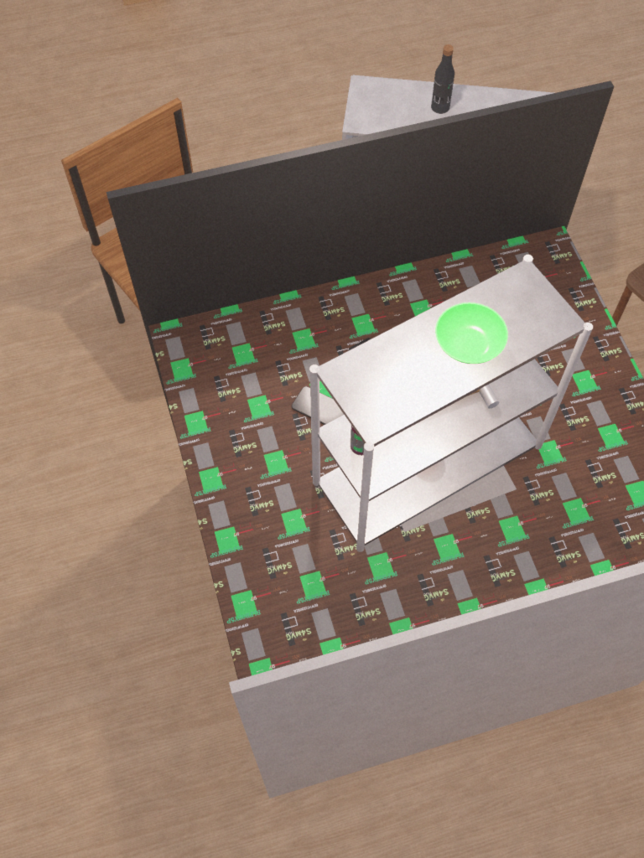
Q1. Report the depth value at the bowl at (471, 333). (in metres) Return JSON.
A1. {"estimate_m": 1.92}

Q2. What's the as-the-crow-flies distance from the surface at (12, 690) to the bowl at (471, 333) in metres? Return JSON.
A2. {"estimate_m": 1.96}

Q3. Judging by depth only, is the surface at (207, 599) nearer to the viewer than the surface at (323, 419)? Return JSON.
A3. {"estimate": false}

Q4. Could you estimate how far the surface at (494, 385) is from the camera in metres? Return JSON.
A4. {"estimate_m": 2.16}

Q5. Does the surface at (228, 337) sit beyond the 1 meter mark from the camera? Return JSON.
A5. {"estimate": true}

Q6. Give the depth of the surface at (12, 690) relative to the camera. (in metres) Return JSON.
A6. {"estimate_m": 3.05}

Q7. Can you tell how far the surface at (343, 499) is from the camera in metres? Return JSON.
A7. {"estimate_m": 2.30}

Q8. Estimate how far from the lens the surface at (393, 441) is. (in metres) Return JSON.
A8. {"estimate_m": 2.09}

